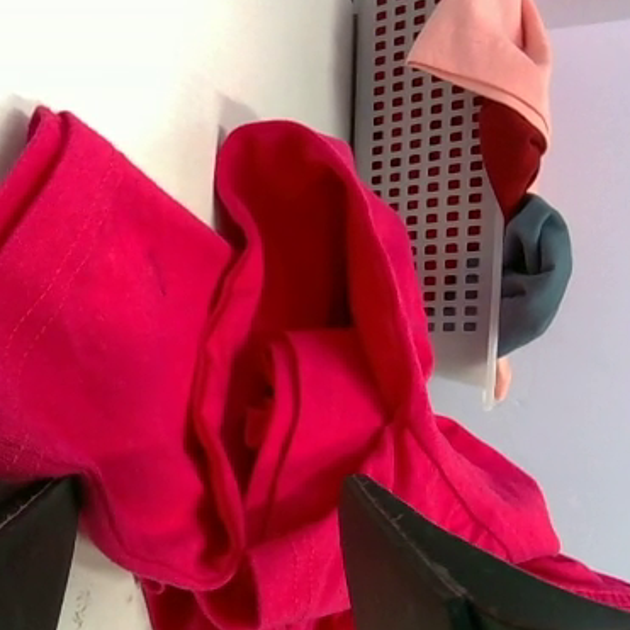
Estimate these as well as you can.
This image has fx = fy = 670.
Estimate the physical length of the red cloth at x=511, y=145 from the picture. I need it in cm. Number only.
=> 5.8
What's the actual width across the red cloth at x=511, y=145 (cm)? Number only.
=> 3.2
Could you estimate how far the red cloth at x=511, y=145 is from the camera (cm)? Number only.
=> 38.6
